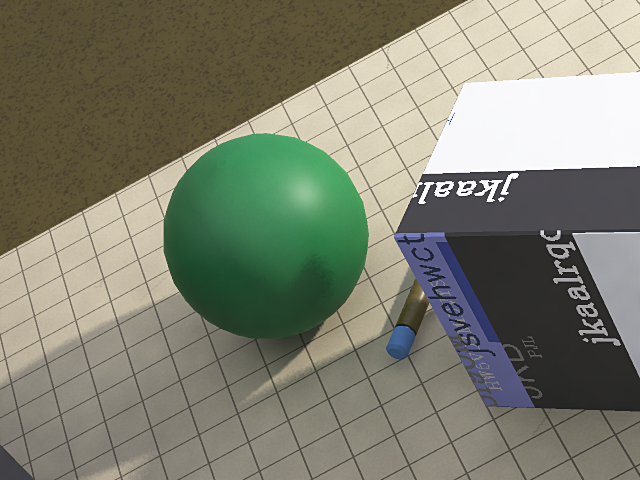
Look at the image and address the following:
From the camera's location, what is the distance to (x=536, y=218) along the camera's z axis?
54.8 cm

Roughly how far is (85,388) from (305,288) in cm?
10.6

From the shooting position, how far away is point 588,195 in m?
0.546

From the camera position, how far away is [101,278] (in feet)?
2.434

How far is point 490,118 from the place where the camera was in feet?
1.925

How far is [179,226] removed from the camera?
0.643 meters

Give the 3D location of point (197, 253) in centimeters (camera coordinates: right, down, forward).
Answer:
(-3.9, 0.4, 63.7)

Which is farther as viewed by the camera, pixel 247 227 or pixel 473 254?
pixel 247 227

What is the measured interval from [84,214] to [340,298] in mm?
159

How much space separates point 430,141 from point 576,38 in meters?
0.065

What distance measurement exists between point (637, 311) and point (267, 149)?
0.146m

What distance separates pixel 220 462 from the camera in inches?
25.47

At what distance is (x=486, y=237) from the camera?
0.553m

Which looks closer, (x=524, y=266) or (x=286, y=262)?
(x=524, y=266)

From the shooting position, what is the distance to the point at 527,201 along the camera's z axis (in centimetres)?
55.5

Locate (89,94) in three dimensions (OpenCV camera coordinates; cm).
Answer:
(-27.0, -17.0, 236.7)

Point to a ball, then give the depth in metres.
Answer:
[265, 236], 0.629 metres

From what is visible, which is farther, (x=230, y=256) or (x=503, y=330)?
(x=230, y=256)
